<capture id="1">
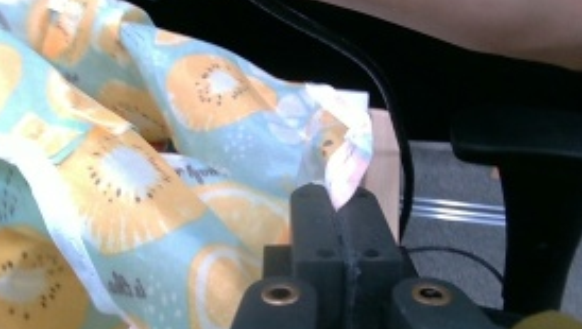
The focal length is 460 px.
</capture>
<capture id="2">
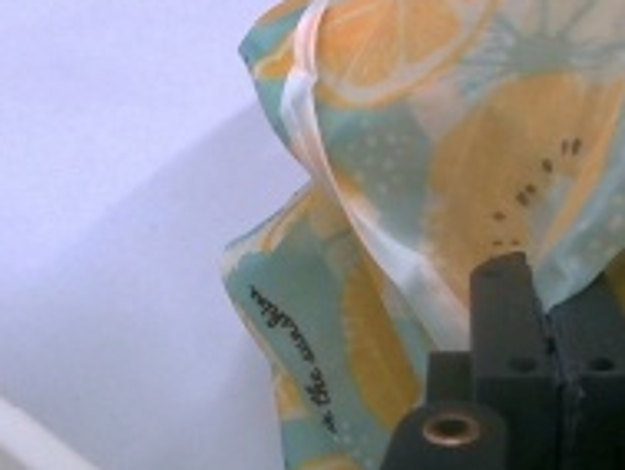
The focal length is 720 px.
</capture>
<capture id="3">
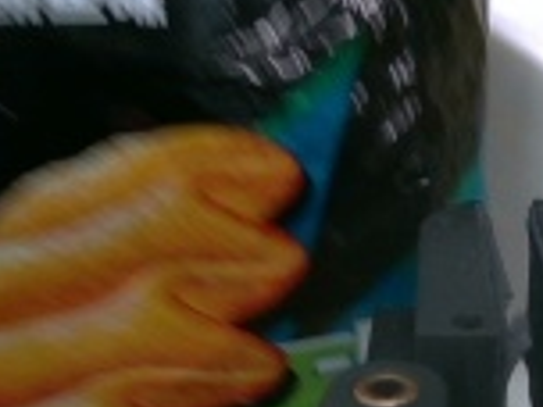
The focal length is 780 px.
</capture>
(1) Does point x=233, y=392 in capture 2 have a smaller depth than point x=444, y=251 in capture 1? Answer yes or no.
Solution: Yes.
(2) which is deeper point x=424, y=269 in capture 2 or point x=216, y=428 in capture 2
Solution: point x=216, y=428 in capture 2
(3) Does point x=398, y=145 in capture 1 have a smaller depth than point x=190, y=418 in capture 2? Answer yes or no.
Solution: No.
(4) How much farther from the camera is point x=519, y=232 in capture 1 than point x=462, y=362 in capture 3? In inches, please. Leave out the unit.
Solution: 16.6
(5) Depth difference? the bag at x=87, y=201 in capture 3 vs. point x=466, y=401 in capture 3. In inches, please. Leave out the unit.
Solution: 1.5
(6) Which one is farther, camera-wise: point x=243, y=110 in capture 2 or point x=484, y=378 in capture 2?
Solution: point x=243, y=110 in capture 2
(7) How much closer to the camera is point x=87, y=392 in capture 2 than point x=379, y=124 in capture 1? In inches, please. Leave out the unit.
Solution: 12.0
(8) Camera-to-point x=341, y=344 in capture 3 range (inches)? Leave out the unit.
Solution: 4.4
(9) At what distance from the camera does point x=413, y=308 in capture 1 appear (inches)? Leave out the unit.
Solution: 2.6
